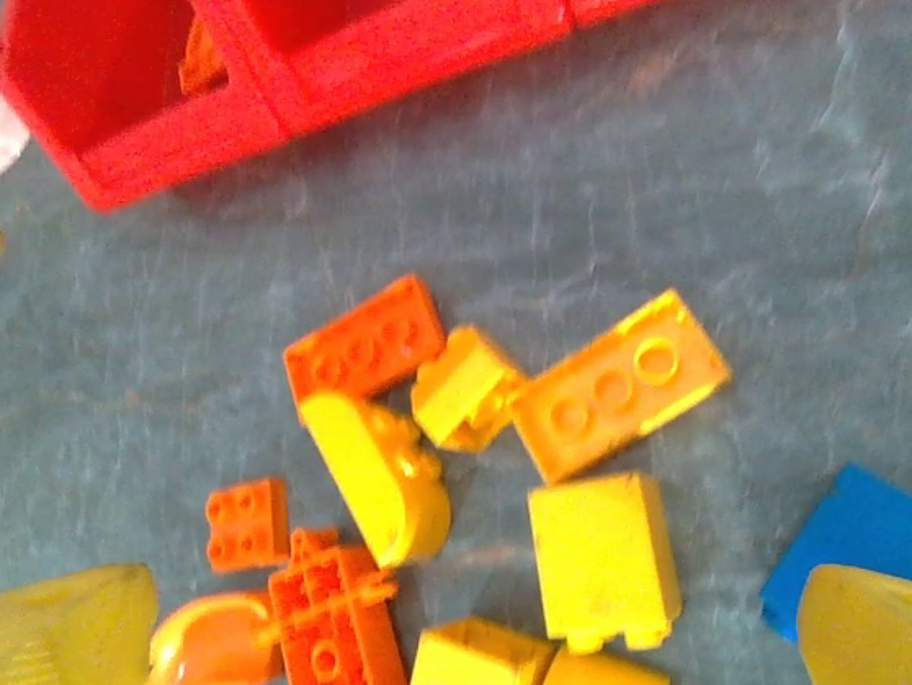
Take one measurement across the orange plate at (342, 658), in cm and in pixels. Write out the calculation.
Actual size ≈ 3.8 cm
Opposite edges: (283, 650), (396, 634)
Apparent size = √((396 − 283)² + (650 − 634)²) = 114 px
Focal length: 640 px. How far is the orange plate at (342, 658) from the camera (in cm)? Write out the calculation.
Depth = focal length × actual size / apparent size = 640 × 3.8 / 114 = 21.3 cm
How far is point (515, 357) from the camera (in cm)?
22.6
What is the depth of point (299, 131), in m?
0.258
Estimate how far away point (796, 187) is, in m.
0.199
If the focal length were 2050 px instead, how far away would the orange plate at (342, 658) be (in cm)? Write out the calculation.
Depth = focal length × actual size / apparent size = 2050 × 3.8 / 114 = 68.3 cm
